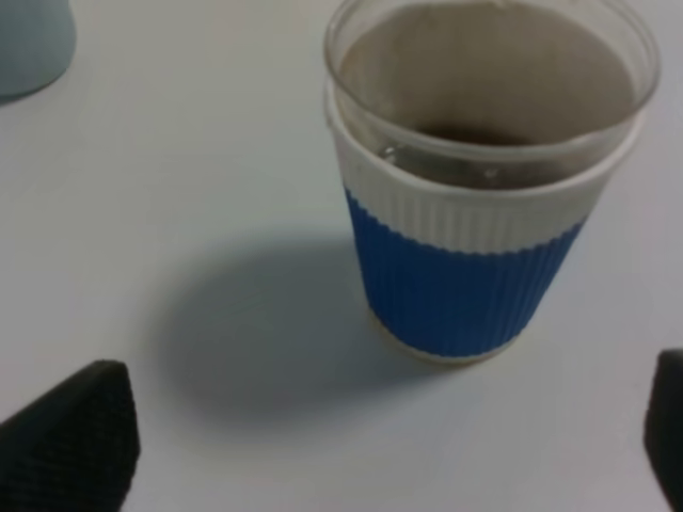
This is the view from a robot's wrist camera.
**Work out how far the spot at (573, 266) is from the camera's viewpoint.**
About 24 centimetres

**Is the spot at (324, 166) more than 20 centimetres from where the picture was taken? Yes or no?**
Yes

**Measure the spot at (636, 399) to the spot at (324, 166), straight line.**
About 15 centimetres

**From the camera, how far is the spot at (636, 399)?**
About 20 centimetres

